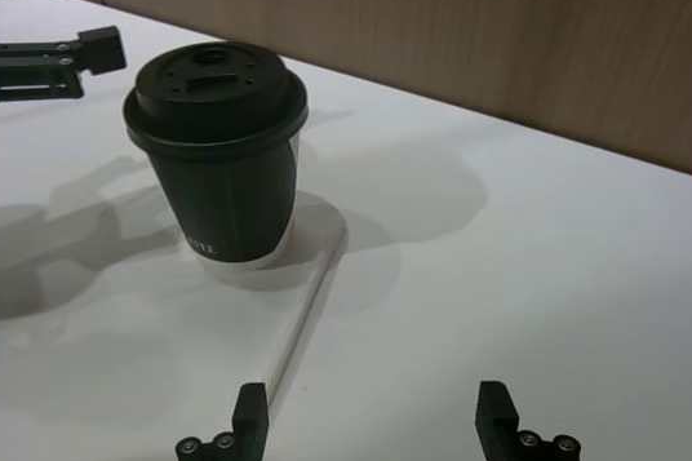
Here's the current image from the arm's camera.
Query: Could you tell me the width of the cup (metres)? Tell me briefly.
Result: 0.080 m, roughly.
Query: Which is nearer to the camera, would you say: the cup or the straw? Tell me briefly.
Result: I'd say the cup.
